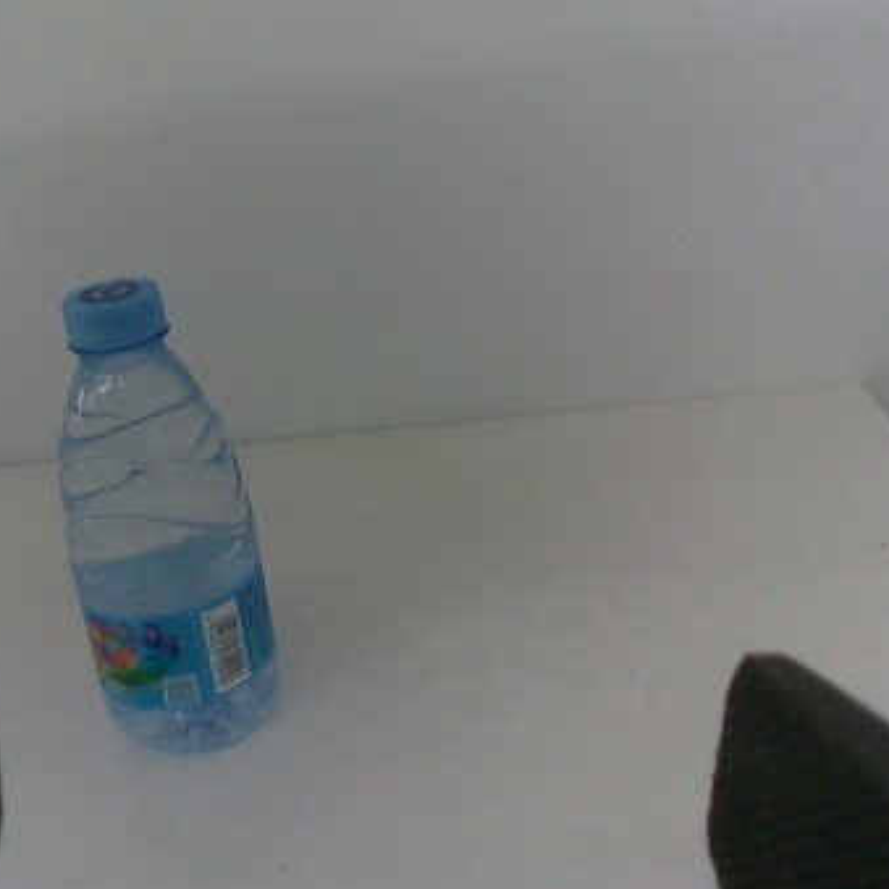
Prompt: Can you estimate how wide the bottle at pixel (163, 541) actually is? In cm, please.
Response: I'd put it at 6.1 centimetres.

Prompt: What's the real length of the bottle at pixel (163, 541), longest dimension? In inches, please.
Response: Around 6.5 inches long.

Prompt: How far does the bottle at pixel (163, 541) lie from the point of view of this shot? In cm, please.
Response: Its depth is about 38.4 centimetres.

